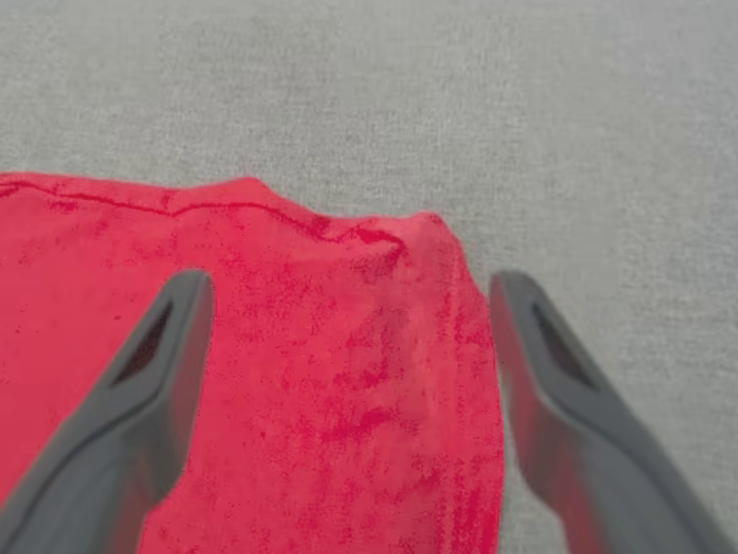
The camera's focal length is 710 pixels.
From where the picture was taken, the point at (676, 297) is about 25.8 centimeters away.
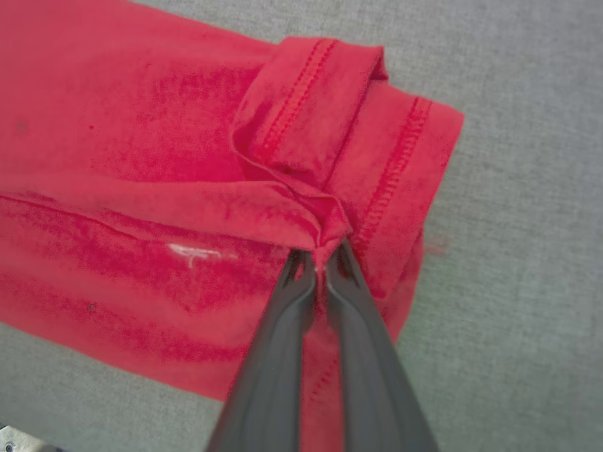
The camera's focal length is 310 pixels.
From where the picture was taken, the point at (419, 360) is about 11.1 centimeters away.
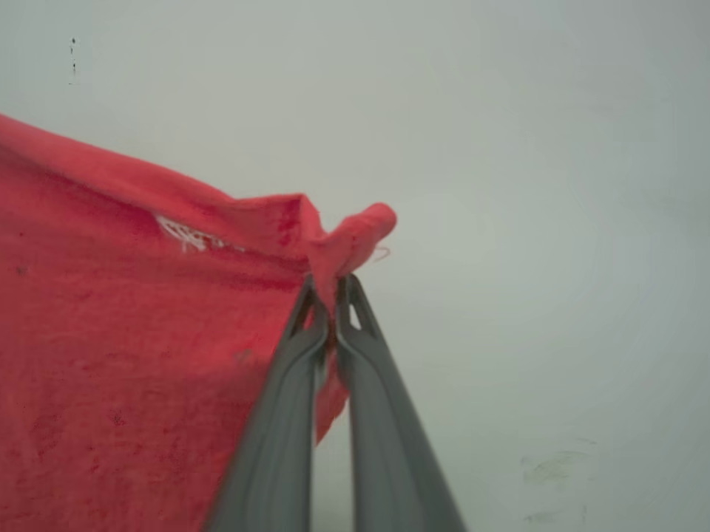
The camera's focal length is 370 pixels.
From where the picture was taken, the point at (541, 476) is about 48.1 centimeters away.
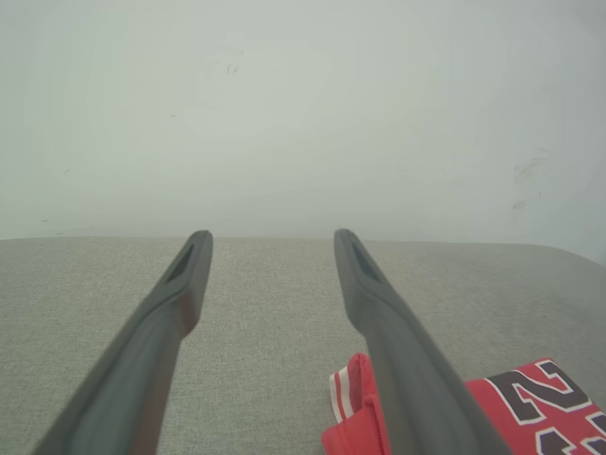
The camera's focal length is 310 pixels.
From where the picture was taken, the point at (579, 118) is about 74.1 centimeters away.
